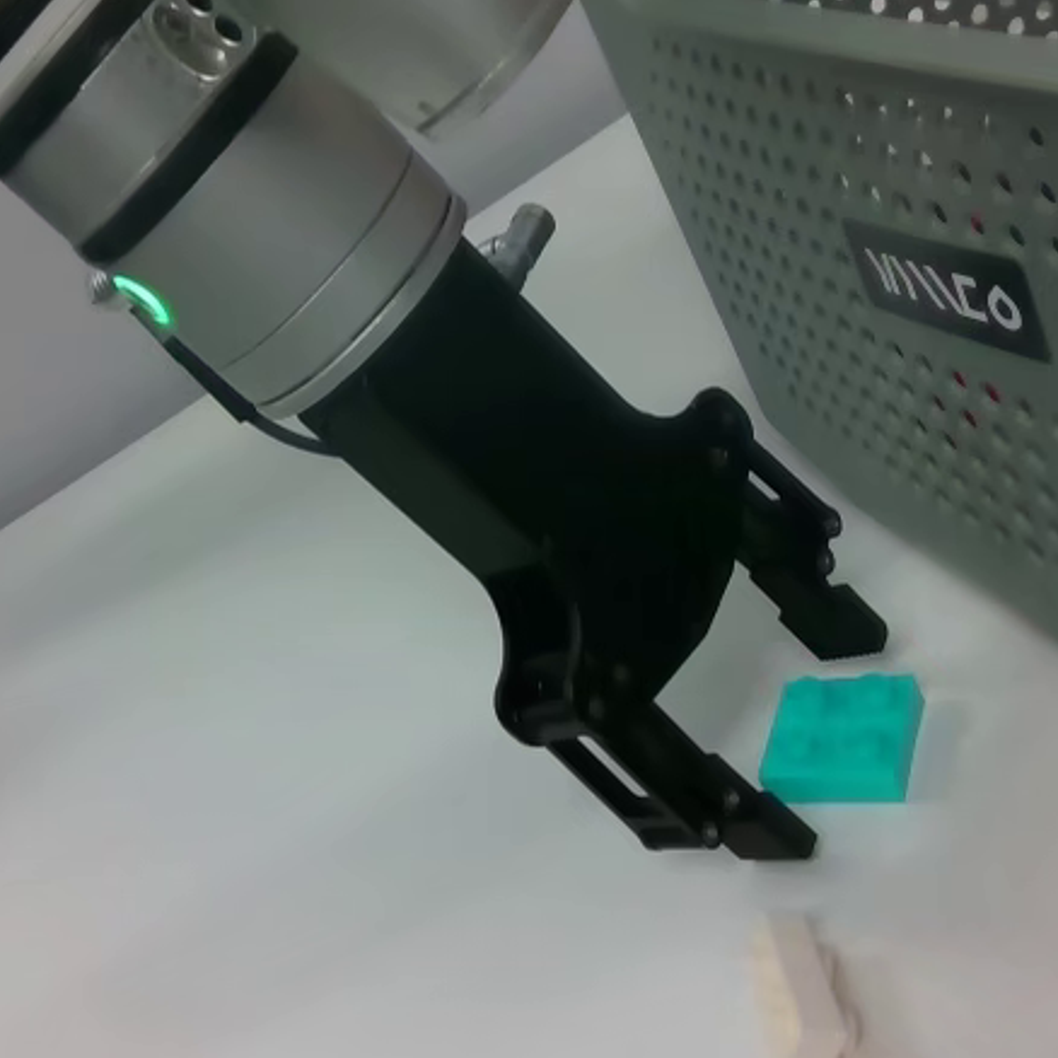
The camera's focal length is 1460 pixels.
[INFO] the teal block aperture needed: 3.2 centimetres.
